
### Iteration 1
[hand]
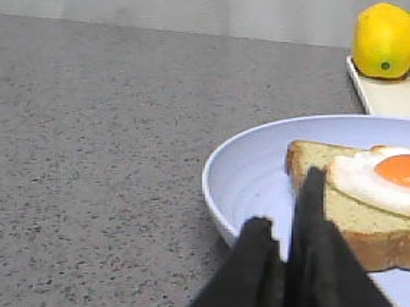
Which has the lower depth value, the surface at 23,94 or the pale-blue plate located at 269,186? the pale-blue plate located at 269,186
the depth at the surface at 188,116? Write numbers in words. fifty-two centimetres
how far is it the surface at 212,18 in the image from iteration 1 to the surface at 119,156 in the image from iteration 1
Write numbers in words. thirty-seven centimetres
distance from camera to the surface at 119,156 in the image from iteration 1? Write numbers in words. forty-four centimetres

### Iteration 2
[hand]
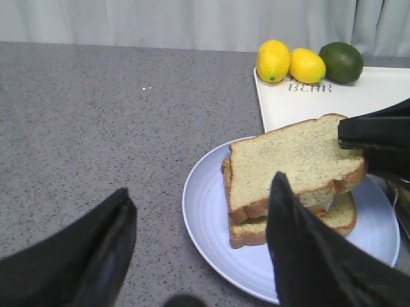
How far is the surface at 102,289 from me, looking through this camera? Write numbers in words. nine centimetres
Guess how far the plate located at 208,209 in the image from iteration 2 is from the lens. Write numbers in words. thirty-seven centimetres
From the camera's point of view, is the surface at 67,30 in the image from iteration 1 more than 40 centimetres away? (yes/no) yes
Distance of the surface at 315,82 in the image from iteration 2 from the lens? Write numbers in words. fifty-nine centimetres
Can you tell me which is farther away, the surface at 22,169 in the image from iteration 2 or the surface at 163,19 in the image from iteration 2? the surface at 163,19 in the image from iteration 2
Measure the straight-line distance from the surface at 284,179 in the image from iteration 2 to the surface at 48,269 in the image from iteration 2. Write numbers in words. eight centimetres
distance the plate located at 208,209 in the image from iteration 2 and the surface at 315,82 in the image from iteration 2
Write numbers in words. thirty-five centimetres
